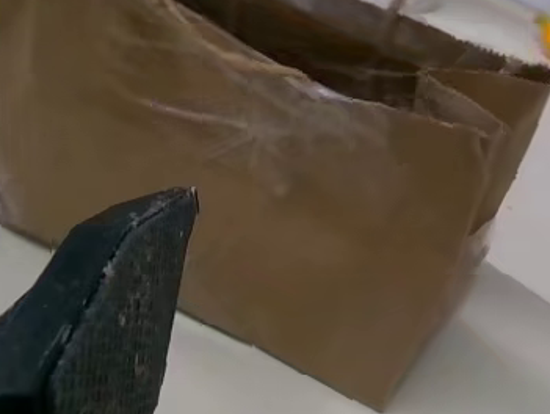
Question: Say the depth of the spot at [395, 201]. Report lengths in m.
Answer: Its depth is about 0.191 meters.

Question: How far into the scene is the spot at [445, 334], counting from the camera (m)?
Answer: The depth is 0.269 meters.

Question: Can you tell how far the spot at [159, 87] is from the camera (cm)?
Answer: Approximately 20.8 centimeters.

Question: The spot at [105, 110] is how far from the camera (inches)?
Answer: 8.7 inches, roughly.

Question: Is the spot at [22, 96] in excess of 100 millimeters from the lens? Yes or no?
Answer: Yes

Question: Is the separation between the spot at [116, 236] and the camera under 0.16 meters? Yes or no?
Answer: Yes

